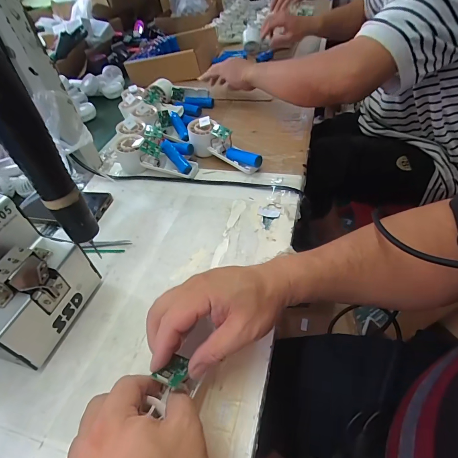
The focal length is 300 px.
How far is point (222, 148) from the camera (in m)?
0.53
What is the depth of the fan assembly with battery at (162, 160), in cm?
56.7
